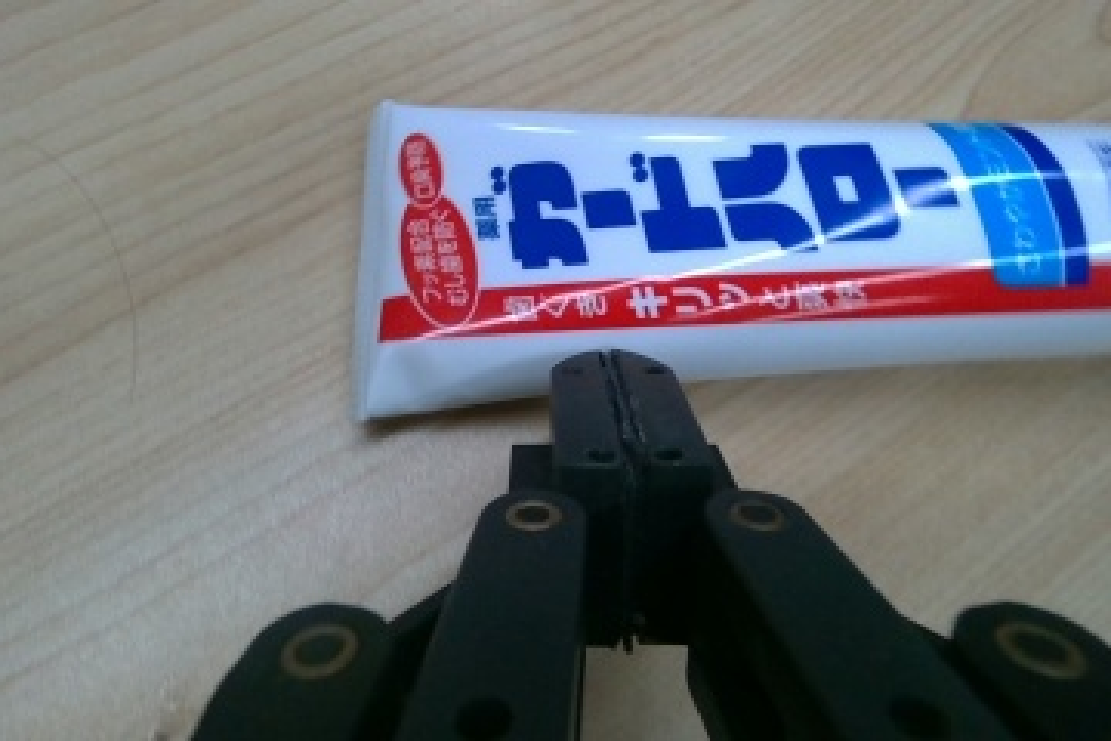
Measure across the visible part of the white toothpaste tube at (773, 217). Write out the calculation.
True size ≈ 4.6 cm
Opposite edges: (773, 121), (773, 372)
Size in pixels = 372 - 121 = 251 px
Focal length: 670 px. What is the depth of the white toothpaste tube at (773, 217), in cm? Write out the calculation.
Distance = focal length × true size / size in pixels = 670 × 4.6 / 251 = 12.3 cm
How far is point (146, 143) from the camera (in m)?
0.13
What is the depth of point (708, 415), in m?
0.12
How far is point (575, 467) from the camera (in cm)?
7.4
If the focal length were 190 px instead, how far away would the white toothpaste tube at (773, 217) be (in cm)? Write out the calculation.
Distance = focal length × true size / size in pixels = 190 × 4.6 / 251 = 3.5 cm
